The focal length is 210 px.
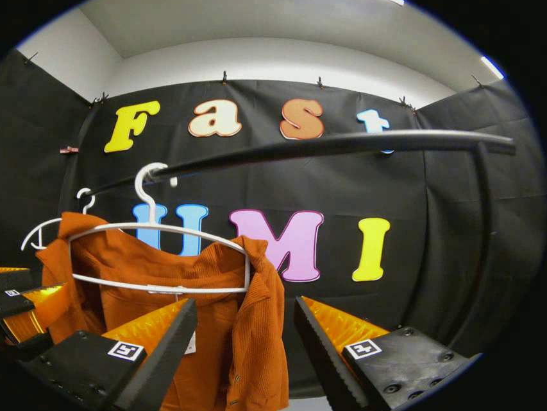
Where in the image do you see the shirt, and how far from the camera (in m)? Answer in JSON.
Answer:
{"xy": [243, 332], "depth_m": 0.234}

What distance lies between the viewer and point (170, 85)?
842 mm

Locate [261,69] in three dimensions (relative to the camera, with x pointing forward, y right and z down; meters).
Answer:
(1.006, -0.034, -0.942)

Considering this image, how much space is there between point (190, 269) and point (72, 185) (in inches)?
39.15

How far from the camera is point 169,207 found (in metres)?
0.741

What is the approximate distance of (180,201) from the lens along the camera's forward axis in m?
0.752

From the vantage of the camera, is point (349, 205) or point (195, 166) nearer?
point (195, 166)

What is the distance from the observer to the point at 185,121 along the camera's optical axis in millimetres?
826

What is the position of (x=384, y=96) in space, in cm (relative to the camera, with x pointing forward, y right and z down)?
(104.3, 77.2, -81.5)

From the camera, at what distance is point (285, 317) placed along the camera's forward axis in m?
0.724

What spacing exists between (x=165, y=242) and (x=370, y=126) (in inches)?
44.74

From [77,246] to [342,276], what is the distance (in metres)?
0.855

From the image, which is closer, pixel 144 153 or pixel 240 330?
pixel 240 330

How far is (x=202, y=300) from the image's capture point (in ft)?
0.860

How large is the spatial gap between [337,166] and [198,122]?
2.188 feet

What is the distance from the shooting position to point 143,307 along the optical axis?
232 millimetres

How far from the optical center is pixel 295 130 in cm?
88.1

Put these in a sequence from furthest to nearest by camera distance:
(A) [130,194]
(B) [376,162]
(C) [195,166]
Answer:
(B) [376,162] → (A) [130,194] → (C) [195,166]
